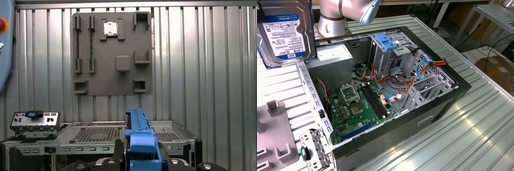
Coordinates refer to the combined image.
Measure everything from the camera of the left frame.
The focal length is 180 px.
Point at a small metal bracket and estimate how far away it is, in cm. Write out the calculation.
Position in the image: (34, 120)
Opposite edges: (10, 124), (59, 124)
Size in the image = 59 − 10 = 49 px
True size ≈ 9.2 cm
Distance from the camera = focal length × true size / size in the image = 180 × 9.2 / 49 = 33.8 cm
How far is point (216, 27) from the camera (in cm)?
48.3
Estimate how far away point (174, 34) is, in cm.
48.2
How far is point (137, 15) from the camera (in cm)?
44.9
